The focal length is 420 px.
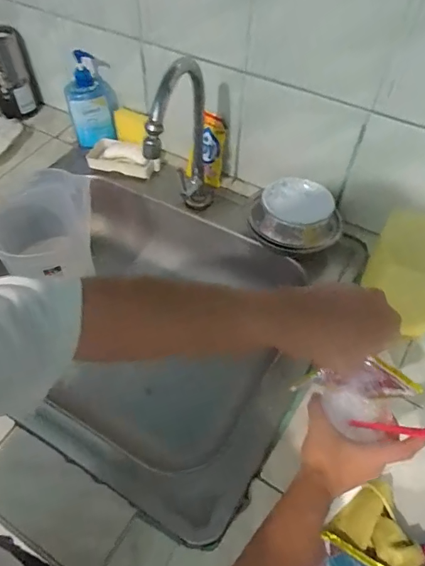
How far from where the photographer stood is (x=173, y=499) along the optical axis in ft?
1.571

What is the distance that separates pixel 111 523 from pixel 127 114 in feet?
2.390

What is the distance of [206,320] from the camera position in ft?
1.016

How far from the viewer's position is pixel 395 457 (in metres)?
0.407

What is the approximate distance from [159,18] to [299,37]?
0.244m

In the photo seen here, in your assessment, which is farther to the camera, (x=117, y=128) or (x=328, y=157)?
(x=117, y=128)

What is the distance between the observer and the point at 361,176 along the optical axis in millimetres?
675

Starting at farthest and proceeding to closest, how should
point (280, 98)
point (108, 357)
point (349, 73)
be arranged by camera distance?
point (280, 98) → point (349, 73) → point (108, 357)

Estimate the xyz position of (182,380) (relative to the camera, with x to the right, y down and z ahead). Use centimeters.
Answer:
(-5.1, 16.2, 65.7)

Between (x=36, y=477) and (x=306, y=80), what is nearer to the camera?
(x=36, y=477)

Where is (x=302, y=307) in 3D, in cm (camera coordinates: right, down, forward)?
(6.4, 2.0, 30.3)

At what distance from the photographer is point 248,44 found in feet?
2.155

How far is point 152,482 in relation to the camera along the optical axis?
49.1 centimetres

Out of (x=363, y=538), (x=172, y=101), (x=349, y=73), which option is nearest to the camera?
(x=363, y=538)

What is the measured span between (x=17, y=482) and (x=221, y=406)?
1.017 feet

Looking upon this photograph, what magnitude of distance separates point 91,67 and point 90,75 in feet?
0.052

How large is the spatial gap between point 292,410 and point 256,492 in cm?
11.2

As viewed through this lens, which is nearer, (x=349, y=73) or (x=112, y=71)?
(x=349, y=73)

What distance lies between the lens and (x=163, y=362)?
66.0 cm

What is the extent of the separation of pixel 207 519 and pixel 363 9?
0.642 meters

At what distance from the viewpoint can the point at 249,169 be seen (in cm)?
79.2

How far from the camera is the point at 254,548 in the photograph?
1.117 feet

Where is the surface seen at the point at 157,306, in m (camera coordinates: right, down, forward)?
(-0.043, 0.020, 0.312)
